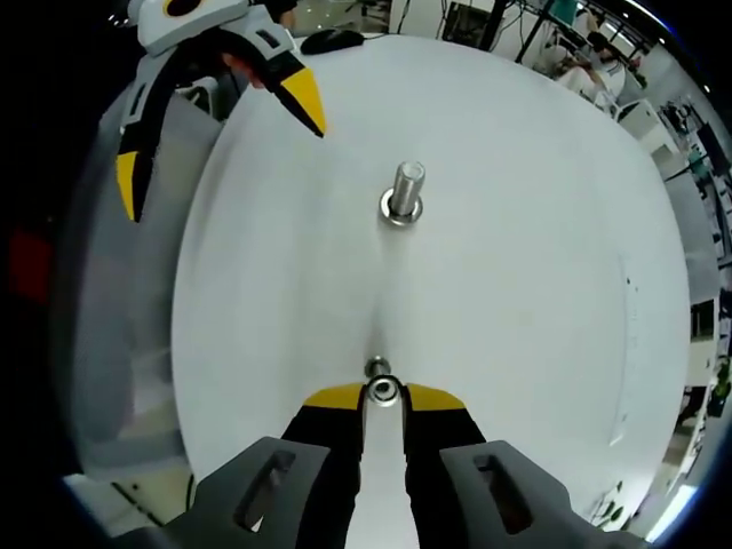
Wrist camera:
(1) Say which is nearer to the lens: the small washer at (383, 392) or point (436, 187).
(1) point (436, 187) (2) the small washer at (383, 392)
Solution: 2
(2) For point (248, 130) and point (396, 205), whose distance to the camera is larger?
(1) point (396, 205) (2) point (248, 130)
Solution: 2
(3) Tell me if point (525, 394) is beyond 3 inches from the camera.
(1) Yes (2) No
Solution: 1
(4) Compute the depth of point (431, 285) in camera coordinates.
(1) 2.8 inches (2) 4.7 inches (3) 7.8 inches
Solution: 3
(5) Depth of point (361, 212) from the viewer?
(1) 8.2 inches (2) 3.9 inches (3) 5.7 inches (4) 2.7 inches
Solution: 1
